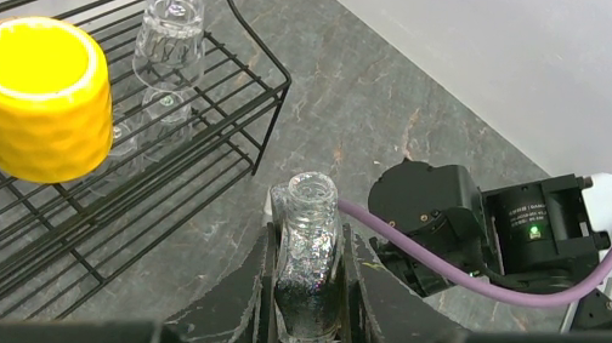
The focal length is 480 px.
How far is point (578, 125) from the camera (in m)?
0.753
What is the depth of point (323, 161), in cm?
62.9
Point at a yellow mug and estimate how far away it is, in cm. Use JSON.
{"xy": [35, 90], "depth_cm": 28.9}
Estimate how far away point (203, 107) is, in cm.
60.6
